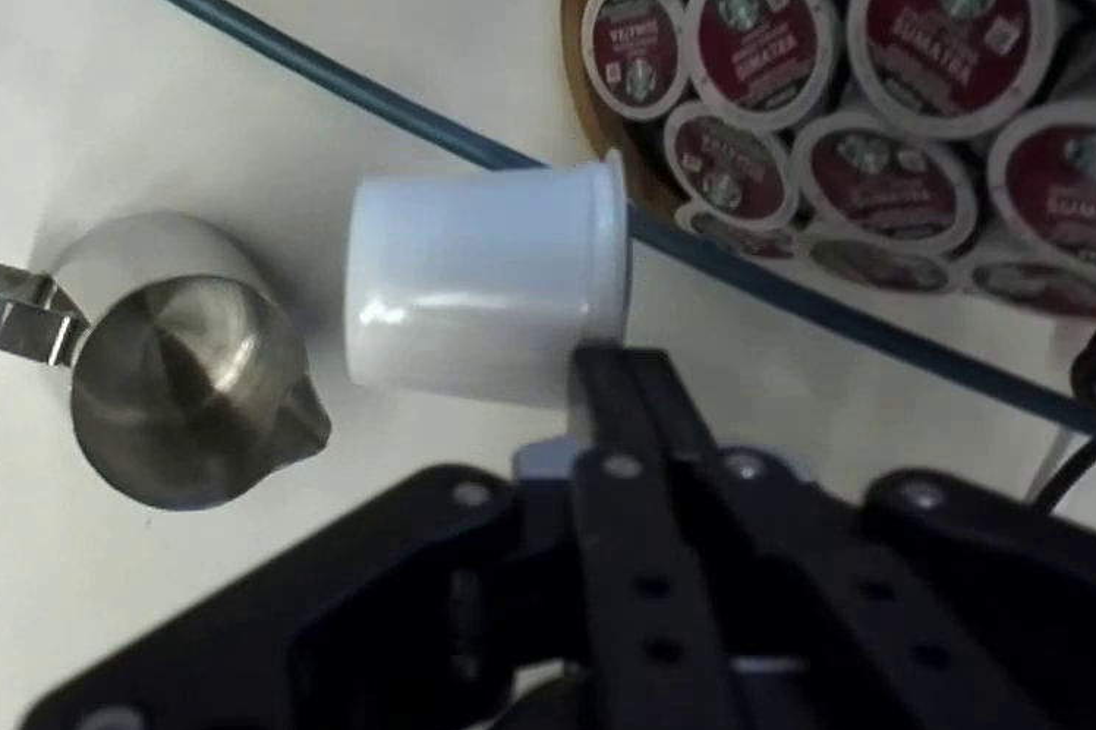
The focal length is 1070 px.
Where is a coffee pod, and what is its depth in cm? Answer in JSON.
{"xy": [884, 179], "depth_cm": 28.5}
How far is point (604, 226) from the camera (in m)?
0.173
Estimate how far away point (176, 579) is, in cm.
39.1
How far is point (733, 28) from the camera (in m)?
0.304
